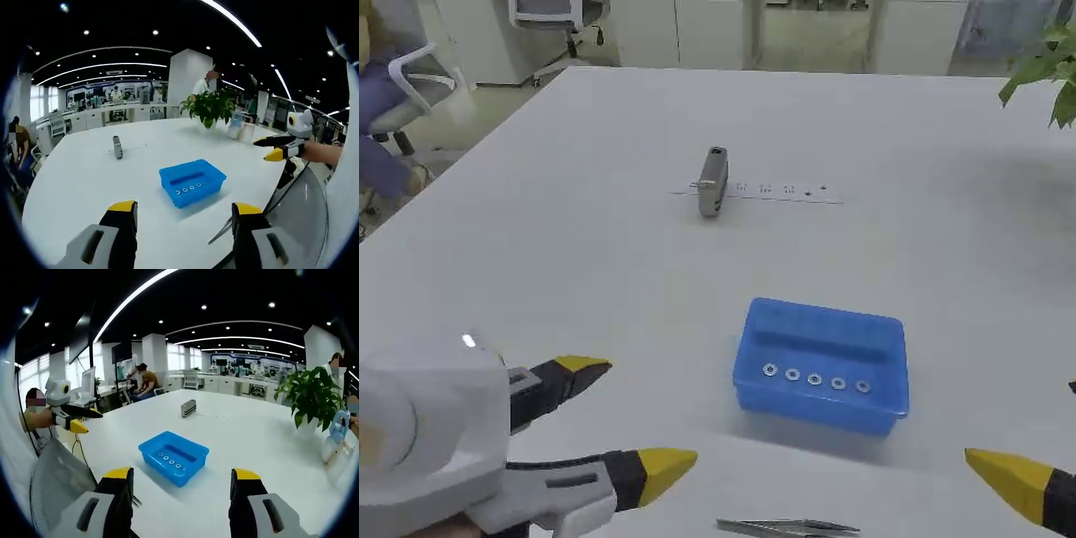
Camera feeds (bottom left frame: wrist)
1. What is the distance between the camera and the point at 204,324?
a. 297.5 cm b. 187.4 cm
a
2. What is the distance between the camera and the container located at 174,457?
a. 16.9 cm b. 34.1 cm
b
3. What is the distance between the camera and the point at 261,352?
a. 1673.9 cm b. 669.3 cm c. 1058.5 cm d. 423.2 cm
d
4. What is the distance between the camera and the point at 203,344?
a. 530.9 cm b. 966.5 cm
a
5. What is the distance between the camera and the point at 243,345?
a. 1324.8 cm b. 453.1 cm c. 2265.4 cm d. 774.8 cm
b
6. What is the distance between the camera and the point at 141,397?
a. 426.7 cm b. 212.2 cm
b
